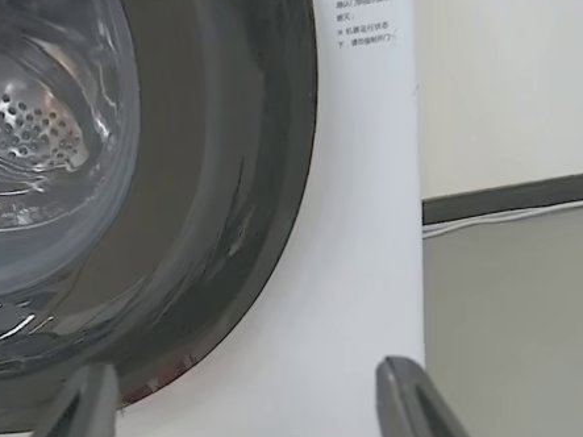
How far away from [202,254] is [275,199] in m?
0.062

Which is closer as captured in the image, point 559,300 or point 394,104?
point 394,104

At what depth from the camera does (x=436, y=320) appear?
2.808ft

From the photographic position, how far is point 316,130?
1.306 ft

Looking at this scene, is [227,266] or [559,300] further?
[559,300]

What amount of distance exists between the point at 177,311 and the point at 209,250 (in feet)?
0.173

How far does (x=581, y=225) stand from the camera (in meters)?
0.987

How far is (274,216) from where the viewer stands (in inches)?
15.13

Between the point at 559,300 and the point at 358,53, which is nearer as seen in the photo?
the point at 358,53

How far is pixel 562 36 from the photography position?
91.6cm

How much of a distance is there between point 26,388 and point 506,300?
63.4cm

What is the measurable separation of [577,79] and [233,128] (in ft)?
2.378

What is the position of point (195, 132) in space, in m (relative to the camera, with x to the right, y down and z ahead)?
(-0.054, -0.047, 0.369)

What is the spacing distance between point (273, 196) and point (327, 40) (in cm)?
8.8

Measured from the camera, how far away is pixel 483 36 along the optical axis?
917mm

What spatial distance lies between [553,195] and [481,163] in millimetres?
129

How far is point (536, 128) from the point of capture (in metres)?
0.978

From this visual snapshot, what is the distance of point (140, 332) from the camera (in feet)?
1.416

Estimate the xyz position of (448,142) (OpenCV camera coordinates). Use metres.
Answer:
(0.225, -0.106, 0.990)

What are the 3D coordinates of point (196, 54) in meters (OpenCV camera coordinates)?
(-0.050, -0.084, 0.351)

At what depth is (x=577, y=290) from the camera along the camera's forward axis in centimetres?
85.8
